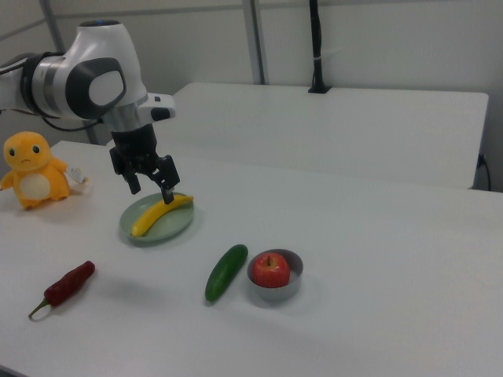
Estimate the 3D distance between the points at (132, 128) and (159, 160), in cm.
7.9
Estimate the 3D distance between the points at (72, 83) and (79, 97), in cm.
2.2
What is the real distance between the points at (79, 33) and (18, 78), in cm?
11.8
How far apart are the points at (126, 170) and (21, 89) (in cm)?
25.1
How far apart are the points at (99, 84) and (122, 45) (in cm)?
8.9
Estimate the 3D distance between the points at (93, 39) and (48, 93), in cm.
10.9
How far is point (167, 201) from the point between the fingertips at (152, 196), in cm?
5.1
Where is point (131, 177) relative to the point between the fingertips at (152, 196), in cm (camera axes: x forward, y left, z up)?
0.1, 4.3, 4.0
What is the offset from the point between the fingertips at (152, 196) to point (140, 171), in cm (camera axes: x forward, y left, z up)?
-4.4, 1.5, 4.9
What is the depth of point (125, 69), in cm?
78.1
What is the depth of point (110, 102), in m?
0.74
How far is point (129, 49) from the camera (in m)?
0.78
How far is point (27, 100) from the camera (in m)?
0.74
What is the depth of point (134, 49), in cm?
79.7
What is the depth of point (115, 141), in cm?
86.4
